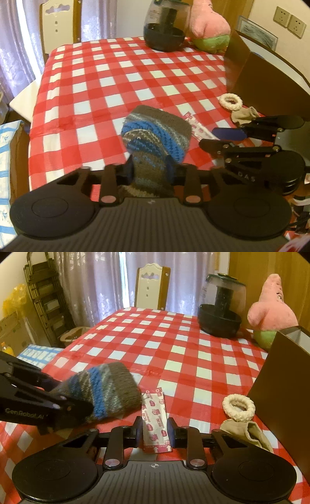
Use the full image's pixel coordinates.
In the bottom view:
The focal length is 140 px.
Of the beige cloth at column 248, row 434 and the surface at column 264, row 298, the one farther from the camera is the surface at column 264, row 298.
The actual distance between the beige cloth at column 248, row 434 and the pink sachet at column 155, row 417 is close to 104 mm.
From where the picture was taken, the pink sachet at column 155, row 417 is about 157 mm away.
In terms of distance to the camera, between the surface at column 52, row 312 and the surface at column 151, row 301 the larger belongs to the surface at column 52, row 312.
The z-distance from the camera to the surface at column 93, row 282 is 1181 mm.
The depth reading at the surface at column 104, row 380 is 171 mm.
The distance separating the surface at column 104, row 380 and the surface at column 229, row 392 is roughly 183 mm.
